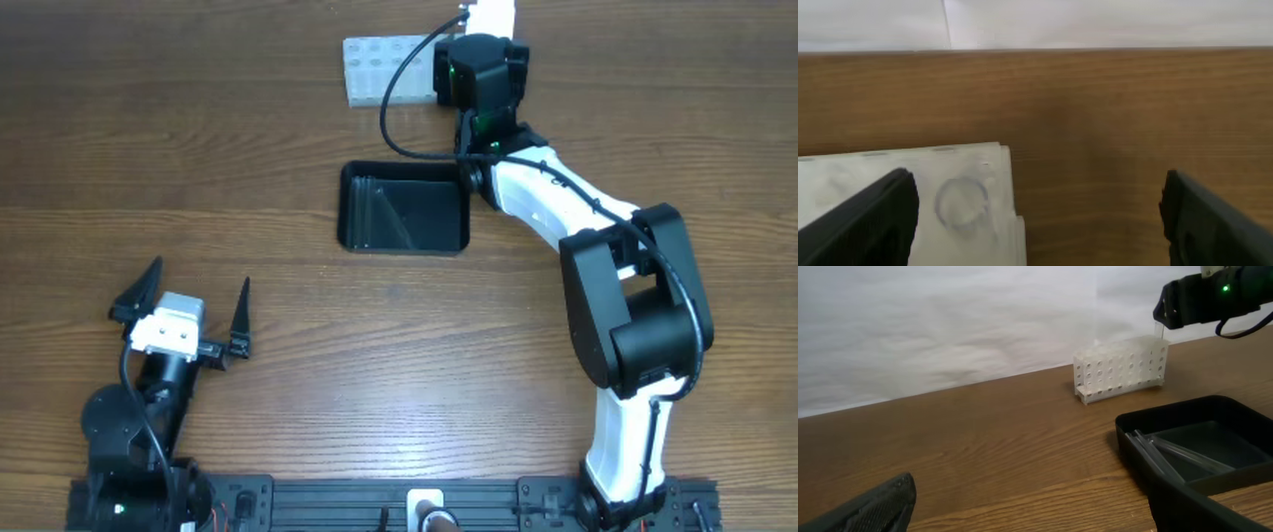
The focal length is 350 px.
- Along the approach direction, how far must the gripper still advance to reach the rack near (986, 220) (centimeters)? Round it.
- 3 cm
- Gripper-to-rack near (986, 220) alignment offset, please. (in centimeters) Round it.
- left 2 cm / down 5 cm
